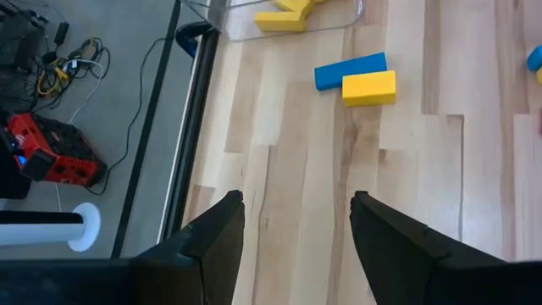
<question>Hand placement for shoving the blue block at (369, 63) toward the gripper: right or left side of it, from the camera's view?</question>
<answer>right</answer>
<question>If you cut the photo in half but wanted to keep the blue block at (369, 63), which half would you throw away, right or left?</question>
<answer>left</answer>
